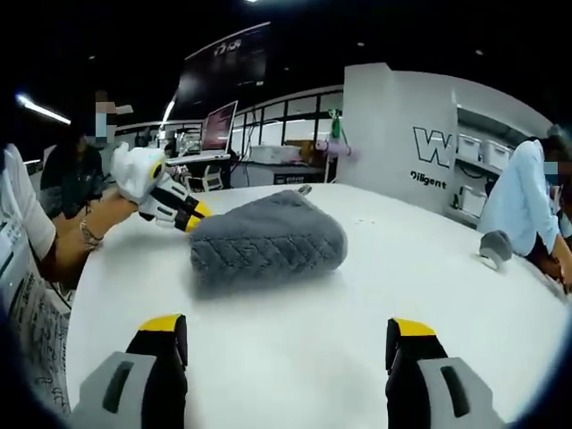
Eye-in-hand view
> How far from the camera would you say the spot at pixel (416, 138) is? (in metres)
~1.83 m
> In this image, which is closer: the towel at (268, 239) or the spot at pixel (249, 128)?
the towel at (268, 239)
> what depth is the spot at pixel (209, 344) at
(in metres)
~0.13 m
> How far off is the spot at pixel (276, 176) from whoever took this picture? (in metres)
~2.18 m
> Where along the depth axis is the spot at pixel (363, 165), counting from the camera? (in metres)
~2.39 m
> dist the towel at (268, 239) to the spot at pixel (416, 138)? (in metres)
~2.67 m
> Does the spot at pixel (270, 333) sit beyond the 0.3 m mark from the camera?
no
